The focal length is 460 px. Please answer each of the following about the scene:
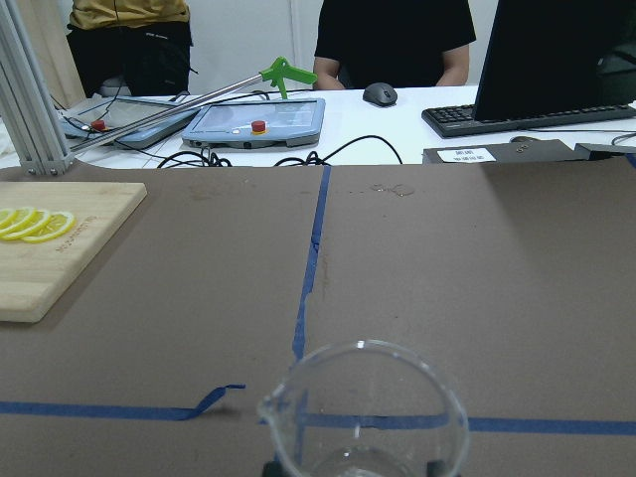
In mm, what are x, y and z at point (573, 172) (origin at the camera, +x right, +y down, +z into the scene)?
(329, -84, 594)

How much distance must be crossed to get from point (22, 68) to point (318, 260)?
1.470 feet

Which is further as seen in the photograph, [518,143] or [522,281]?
[518,143]

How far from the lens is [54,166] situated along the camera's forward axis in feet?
2.111

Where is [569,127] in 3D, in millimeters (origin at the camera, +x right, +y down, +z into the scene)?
(527, -230, 965)

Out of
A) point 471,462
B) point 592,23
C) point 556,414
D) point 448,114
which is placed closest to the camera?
point 471,462

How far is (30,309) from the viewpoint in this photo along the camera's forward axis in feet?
1.331

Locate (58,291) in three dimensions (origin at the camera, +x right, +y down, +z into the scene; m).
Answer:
(-0.246, 0.052, 0.433)

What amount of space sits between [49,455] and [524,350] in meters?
0.349

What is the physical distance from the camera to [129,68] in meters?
1.501

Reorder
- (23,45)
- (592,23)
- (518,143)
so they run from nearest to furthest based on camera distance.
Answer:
1. (23,45)
2. (592,23)
3. (518,143)

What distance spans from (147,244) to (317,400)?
34.1 cm

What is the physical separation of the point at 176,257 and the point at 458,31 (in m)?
1.279

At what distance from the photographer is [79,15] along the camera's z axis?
1552 millimetres

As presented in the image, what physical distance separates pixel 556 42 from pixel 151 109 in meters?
0.886

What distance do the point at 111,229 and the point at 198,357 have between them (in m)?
0.229

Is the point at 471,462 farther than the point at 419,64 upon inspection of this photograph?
No

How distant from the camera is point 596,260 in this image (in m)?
0.445

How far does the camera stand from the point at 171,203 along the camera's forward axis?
0.581 metres

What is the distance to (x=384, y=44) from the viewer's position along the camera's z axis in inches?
56.09

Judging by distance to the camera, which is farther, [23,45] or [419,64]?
[419,64]

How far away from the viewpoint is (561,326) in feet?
1.236

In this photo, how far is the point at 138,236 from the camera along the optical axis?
522 millimetres
